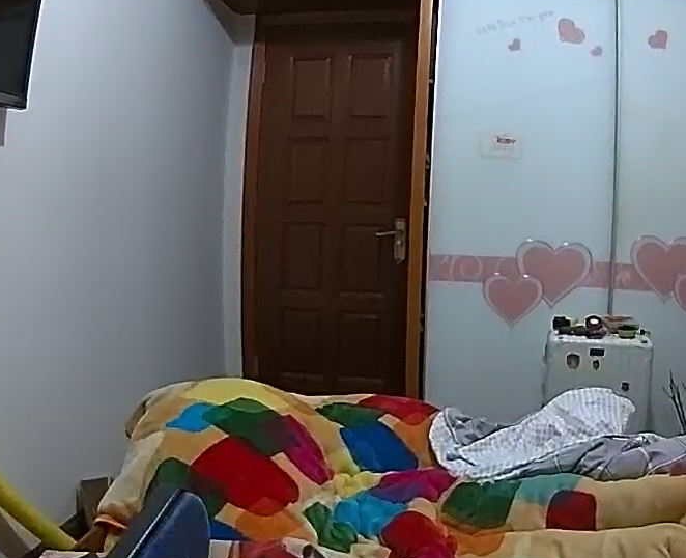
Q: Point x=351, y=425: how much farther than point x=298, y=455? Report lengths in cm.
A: 18
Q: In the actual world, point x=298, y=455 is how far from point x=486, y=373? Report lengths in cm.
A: 144
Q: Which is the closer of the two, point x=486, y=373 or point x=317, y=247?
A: point x=486, y=373
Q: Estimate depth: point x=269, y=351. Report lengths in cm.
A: 320
